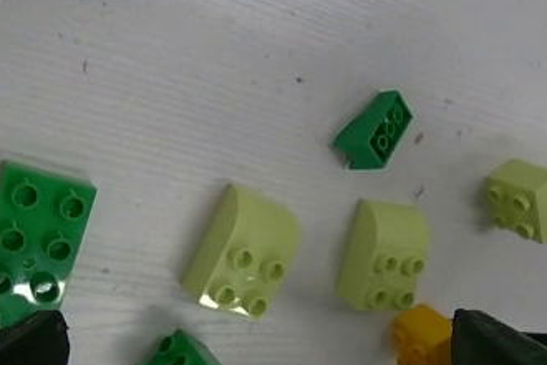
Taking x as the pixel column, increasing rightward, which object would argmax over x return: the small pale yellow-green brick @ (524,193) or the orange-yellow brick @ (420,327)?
the small pale yellow-green brick

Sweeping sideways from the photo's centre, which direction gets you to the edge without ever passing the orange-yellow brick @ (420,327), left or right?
left

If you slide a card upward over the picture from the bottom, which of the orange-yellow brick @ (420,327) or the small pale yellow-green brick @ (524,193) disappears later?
the small pale yellow-green brick

